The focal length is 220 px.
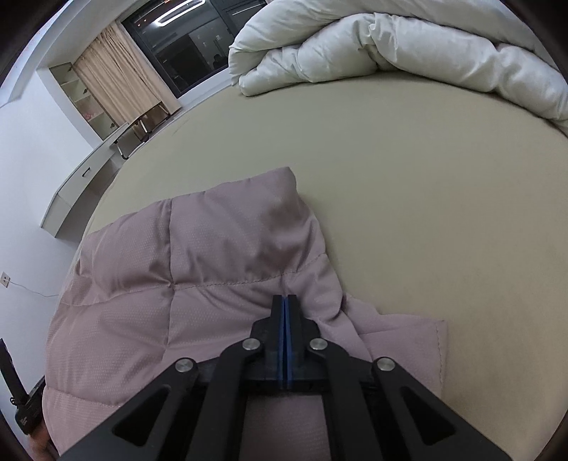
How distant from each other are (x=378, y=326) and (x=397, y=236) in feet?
0.204

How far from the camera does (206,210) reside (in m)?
0.157

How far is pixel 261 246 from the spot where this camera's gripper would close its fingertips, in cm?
3.9

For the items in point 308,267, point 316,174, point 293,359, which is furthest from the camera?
point 316,174

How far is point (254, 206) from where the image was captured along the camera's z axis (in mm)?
147

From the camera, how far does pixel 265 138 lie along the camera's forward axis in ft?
0.965

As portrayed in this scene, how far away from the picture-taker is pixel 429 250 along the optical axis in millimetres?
115

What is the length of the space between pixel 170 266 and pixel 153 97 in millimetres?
2930

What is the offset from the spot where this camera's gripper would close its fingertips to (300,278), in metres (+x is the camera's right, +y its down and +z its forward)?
(0.008, -0.016, 0.001)

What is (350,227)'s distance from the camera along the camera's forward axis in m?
0.150

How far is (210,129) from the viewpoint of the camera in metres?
0.470

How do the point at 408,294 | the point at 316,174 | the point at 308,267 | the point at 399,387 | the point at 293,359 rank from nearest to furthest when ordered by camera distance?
the point at 399,387 < the point at 293,359 < the point at 408,294 < the point at 308,267 < the point at 316,174

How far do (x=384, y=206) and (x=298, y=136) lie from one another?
0.169 metres

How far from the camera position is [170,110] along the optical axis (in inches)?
80.10

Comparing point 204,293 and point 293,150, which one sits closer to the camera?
point 204,293

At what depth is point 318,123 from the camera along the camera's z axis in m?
0.264

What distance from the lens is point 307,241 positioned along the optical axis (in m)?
0.140

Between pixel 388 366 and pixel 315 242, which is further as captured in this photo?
pixel 315 242

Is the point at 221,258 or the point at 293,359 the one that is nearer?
the point at 293,359

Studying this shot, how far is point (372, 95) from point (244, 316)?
355 mm

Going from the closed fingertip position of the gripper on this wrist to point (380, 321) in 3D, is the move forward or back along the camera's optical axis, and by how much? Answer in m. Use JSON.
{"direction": "back", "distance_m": 0.027}

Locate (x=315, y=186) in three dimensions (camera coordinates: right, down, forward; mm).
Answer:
(28, -52, 190)

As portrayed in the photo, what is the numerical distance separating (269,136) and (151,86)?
9.138 feet

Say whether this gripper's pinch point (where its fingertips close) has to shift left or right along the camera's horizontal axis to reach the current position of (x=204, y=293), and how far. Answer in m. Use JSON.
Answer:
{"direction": "left", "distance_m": 0.055}

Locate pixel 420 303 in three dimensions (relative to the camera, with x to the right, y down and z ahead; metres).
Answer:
(0.075, 0.032, 0.100)

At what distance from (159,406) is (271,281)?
9.8cm

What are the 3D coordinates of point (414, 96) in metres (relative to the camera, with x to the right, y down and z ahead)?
(0.198, -0.226, 0.228)
